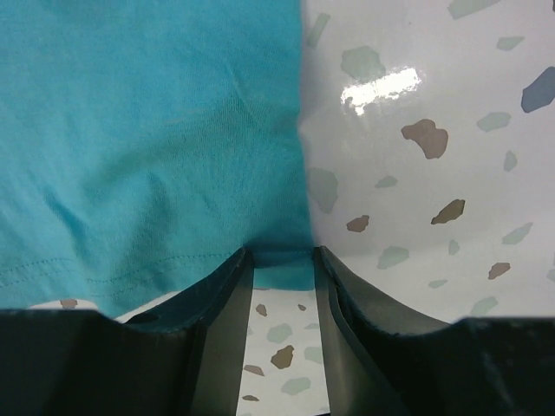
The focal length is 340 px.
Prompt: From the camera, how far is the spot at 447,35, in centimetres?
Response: I'd say 10.9 cm.

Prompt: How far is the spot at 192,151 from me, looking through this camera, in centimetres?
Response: Approximately 12.5 cm.

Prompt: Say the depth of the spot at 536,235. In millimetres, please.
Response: I'd say 149 mm.

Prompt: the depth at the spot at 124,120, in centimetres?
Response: It's 11.9 cm away.

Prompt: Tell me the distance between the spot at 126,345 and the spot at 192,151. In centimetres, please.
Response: That's roughly 9.4 cm.

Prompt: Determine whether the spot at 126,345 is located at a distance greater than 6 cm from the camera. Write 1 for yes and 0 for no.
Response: 0

